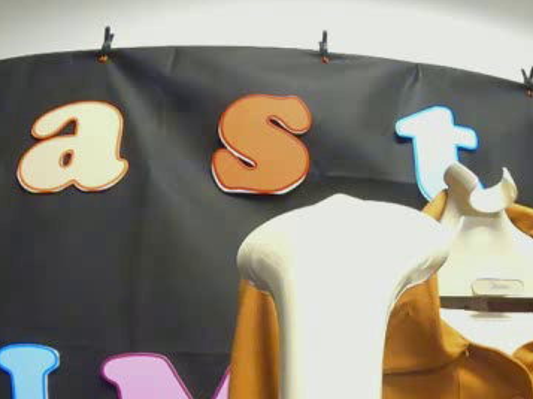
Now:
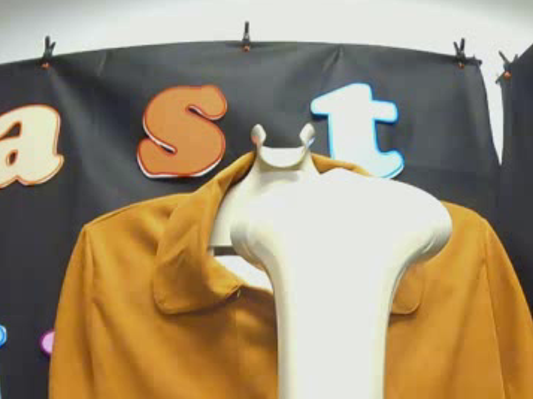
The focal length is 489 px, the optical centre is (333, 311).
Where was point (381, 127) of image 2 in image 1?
[463, 154]
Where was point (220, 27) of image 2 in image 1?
[294, 34]
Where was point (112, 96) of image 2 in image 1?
[182, 99]
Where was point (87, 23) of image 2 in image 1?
[144, 18]
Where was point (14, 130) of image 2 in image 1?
[68, 128]
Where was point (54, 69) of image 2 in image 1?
[114, 64]
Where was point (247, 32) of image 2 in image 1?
[324, 41]
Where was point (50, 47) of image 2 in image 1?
[109, 38]
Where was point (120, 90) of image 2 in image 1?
[190, 93]
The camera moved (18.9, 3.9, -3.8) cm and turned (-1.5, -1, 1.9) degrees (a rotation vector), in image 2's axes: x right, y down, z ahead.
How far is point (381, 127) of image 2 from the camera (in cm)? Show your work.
Match in image 1: (463, 154)
Lens distortion: too large to triangulate
Depth ≈ 108.0 cm
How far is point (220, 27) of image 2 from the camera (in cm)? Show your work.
Match in image 1: (294, 34)
Lens distortion: too large to triangulate
Depth ≈ 103.1 cm
